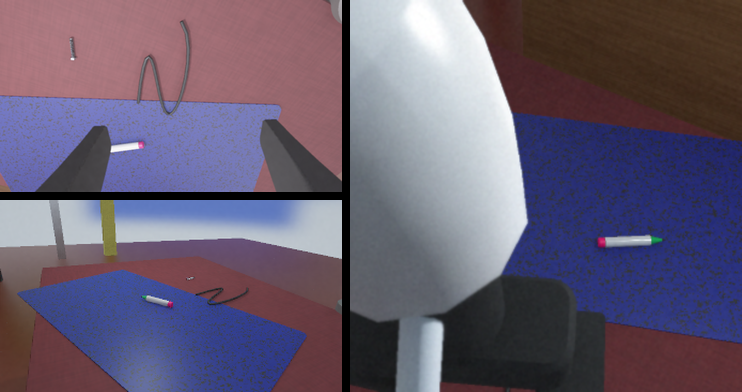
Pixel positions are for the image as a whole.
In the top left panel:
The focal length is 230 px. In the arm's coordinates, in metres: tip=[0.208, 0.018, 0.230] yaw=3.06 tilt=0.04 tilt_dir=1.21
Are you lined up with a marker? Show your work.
Marker: at (127, 146)
Going straight down, the gripper lands at: (181, 0)
Offset right in the picture ~ -0.121 m
Offset up in the picture ~ -0.282 m
Picture right, in the arm's axes = (cos(yaw), sin(yaw)) = (cos(3.06), sin(3.06)) = (-0.997, 0.082)
Picture up, in the arm's axes = (-sin(yaw), cos(yaw)) = (-0.082, -0.997)
Move = offset right * picture right + offset up * picture up = -0.121 * (-0.997, 0.082) + (-0.282) * (-0.082, -0.997) = (0.144, 0.271) m
Target = tip + move = (0.208, 0.018) + (0.144, 0.271) = (0.352, 0.289) m
Distance to move = sqrt(0.144**2 + 0.271**2) = 0.307 m
Lined up (within 0.02 m)? 0.307 >= 0.02, so no
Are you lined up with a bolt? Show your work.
Bolt: at (72, 49)
Going straight down, the gripper lands at: (181, 0)
Offset right in the picture ~ -0.178 m
Offset up in the picture ~ -0.067 m
Picture right, in the arm's axes = (cos(yaw), sin(yaw)) = (cos(3.06), sin(3.06)) = (-0.997, 0.082)
Picture up, in the arm's axes = (-sin(yaw), cos(yaw)) = (-0.082, -0.997)
Move = offset right * picture right + offset up * picture up = -0.178 * (-0.997, 0.082) + (-0.067) * (-0.082, -0.997) = (0.183, 0.052) m
Target = tip + move = (0.208, 0.018) + (0.183, 0.052) = (0.391, 0.070) m
Distance to move = sqrt(0.183**2 + 0.052**2) = 0.190 m
Lined up (within 0.02 m)? 0.190 >= 0.02, so no
